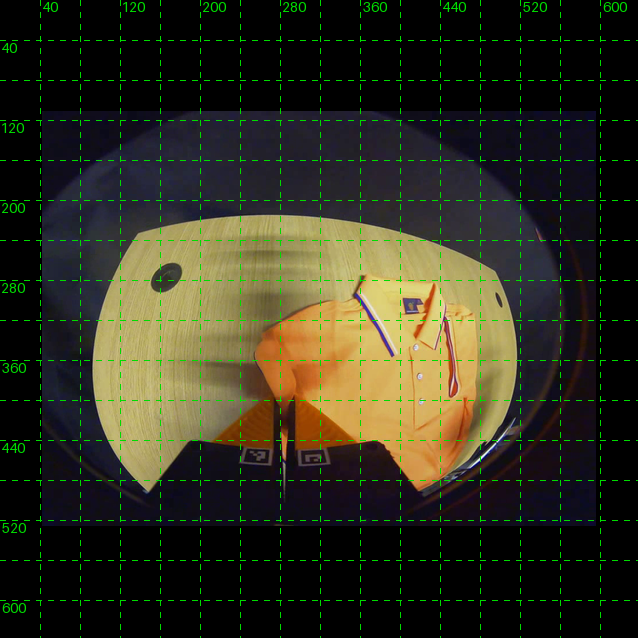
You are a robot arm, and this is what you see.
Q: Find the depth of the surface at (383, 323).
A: ~238 mm
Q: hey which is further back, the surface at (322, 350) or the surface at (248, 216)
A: the surface at (248, 216)
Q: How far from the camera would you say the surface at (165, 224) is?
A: ~224 mm
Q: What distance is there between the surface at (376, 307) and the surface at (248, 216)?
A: ~284 mm
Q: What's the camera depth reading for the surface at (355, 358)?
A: ~217 mm
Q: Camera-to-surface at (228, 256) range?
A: ~242 mm
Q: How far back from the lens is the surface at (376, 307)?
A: ~243 mm
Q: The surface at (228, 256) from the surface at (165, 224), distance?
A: ~191 mm
